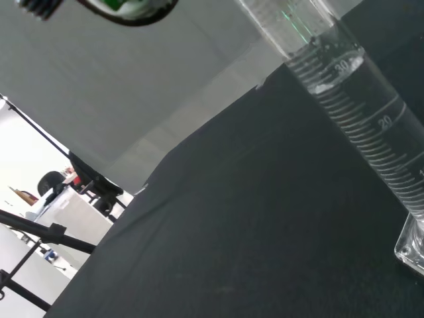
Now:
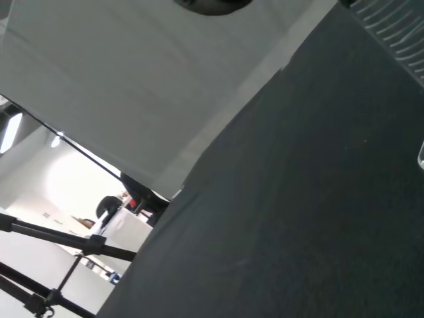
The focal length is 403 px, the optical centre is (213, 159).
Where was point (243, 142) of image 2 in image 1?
[217, 158]
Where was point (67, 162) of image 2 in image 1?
[11, 130]
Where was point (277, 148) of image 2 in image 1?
[255, 179]
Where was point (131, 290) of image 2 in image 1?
[94, 287]
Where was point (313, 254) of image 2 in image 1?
[295, 299]
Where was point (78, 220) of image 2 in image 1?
[15, 191]
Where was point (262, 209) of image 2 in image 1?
[242, 240]
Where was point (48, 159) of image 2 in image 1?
out of view
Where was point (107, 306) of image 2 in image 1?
[65, 298]
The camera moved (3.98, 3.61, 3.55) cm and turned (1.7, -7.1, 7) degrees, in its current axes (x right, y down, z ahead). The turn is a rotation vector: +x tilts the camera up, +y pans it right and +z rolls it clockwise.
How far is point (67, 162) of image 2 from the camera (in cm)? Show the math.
Same point in image 1: (11, 130)
Lens distortion: small
With the camera's turn undone = (11, 130) rotated by (-1.7, 7.1, -7) degrees = (69, 164)
Parallax in x = 69 - 67 = 2 px, too small to triangulate
Depth ≈ 719.0 cm
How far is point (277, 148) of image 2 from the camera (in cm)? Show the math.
Same point in image 1: (255, 179)
Lens distortion: small
With the camera's turn undone = (255, 179) rotated by (-1.7, 7.1, -7) degrees = (309, 183)
Parallax in y = 183 - 148 = 35 px
Pixels from centre = 183 - 159 = 24 px
Depth = (focal length * move down - pixels from centre * move ahead) / parallax = (403 * 3.61 - 24 * 3.55) / 35 = (1454.83 - 85.2) / 35 = 1369.63 / 35 = 39.1 cm
